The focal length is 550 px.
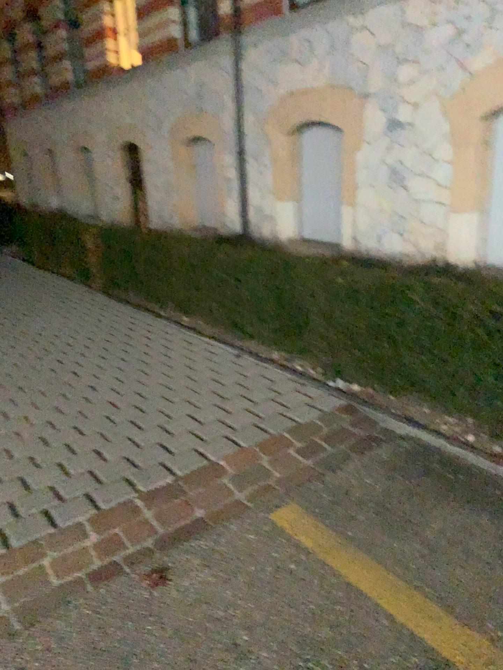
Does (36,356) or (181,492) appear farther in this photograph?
(36,356)

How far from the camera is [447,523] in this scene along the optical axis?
2.32 meters

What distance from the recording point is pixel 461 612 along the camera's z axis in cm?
186

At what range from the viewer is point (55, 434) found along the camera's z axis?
3287mm

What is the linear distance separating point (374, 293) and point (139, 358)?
78.6 inches

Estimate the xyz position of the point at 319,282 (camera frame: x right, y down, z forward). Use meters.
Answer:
(0.46, -0.30, 3.65)

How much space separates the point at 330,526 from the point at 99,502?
3.53ft

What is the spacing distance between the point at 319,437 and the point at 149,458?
93cm

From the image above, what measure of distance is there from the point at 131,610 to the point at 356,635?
31.2 inches

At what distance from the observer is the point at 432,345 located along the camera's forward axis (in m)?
2.92

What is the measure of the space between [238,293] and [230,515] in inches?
86.4

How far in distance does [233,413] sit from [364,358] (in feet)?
2.86

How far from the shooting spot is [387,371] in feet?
10.7

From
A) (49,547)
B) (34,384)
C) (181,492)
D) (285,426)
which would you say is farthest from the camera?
(34,384)

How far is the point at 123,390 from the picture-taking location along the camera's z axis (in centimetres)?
386

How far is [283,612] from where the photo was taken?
1921 millimetres

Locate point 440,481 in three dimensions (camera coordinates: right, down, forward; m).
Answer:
(0.90, 0.73, 2.62)

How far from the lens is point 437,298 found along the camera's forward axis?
9.43 ft

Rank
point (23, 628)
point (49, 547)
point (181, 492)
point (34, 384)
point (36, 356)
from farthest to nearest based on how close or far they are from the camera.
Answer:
point (36, 356), point (34, 384), point (181, 492), point (49, 547), point (23, 628)

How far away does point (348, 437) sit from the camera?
3.04 meters

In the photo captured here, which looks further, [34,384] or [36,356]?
[36,356]

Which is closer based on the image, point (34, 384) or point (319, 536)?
point (319, 536)

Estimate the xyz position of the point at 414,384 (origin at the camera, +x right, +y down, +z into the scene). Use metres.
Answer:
(0.92, 0.32, 3.12)
